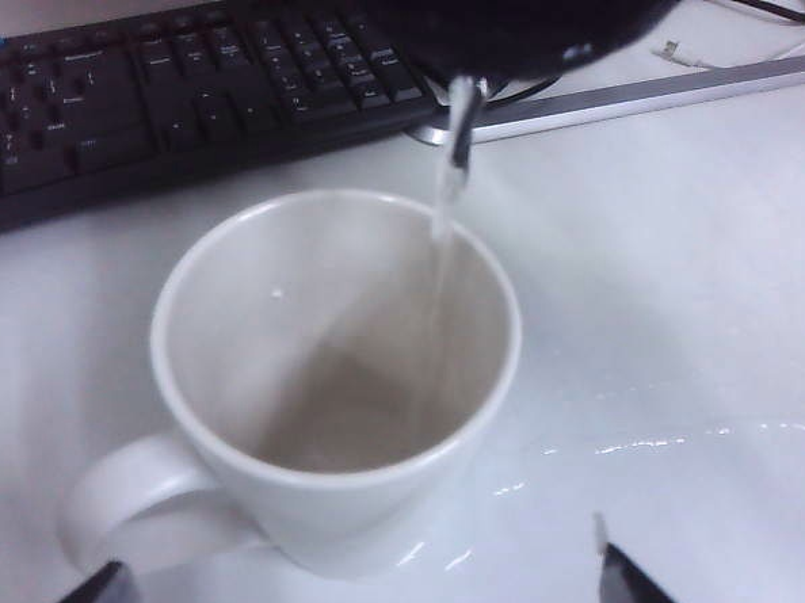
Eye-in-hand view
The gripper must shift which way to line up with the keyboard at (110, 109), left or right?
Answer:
Should be left.
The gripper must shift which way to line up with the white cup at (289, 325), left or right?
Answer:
Should be left.
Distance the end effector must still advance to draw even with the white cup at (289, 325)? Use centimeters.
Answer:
10.6 cm.
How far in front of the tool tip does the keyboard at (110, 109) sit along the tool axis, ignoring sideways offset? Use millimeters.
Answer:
269 mm more.
